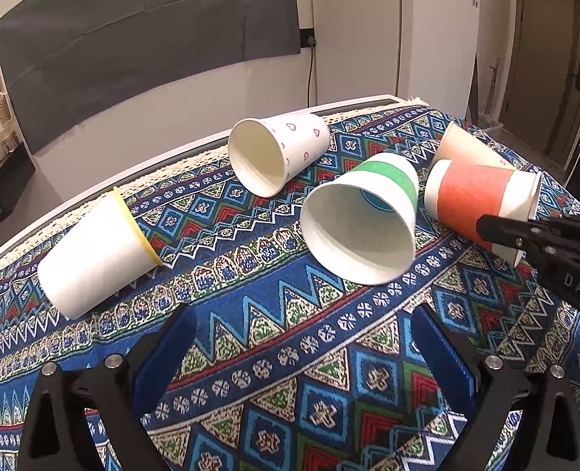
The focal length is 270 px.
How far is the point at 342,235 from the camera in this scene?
0.188 metres

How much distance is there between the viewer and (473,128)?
12.99 inches

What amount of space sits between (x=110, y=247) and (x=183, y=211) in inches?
4.30

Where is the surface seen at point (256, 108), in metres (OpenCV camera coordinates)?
(-0.143, -0.525, 1.013)

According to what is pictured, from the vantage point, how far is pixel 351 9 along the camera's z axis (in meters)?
0.652

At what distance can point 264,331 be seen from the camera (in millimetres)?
160

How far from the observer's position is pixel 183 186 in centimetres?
27.6

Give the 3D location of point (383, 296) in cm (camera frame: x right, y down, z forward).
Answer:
(6.3, 4.1, 17.0)

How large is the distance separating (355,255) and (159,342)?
0.467 feet

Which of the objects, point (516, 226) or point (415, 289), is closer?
point (516, 226)

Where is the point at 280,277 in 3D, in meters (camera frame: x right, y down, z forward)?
(-0.007, 0.030, 0.188)

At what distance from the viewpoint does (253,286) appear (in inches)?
7.23

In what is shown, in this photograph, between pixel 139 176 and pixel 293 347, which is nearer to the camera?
pixel 293 347

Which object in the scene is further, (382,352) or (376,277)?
(376,277)

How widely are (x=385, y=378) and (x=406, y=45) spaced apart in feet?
2.721

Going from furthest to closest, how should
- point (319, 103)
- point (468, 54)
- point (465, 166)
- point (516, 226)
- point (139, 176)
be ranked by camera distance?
1. point (319, 103)
2. point (468, 54)
3. point (139, 176)
4. point (465, 166)
5. point (516, 226)

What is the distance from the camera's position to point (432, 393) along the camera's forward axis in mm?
119

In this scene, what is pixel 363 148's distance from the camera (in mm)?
287

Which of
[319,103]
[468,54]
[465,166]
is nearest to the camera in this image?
[465,166]

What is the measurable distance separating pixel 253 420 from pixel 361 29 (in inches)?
39.64

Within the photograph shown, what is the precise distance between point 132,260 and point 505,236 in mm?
242

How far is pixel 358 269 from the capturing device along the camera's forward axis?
7.19 inches

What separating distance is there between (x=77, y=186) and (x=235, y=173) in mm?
969
